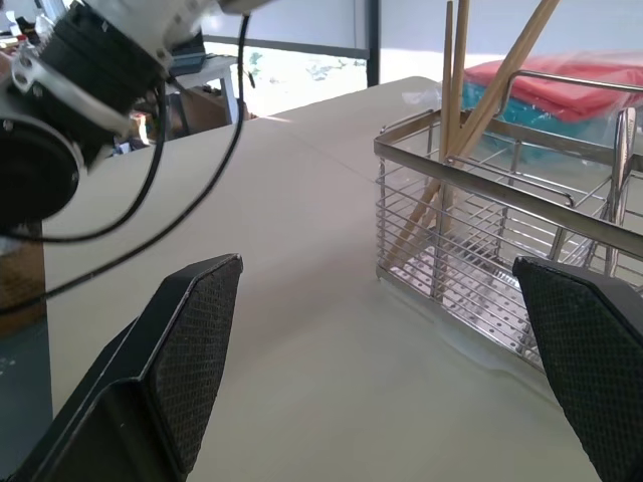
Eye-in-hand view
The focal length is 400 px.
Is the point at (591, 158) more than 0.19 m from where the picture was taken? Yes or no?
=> yes
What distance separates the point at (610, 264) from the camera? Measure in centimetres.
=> around 21.3 cm
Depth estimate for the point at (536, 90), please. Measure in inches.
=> around 20.4 in
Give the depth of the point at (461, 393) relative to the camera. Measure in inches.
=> around 10.7 in
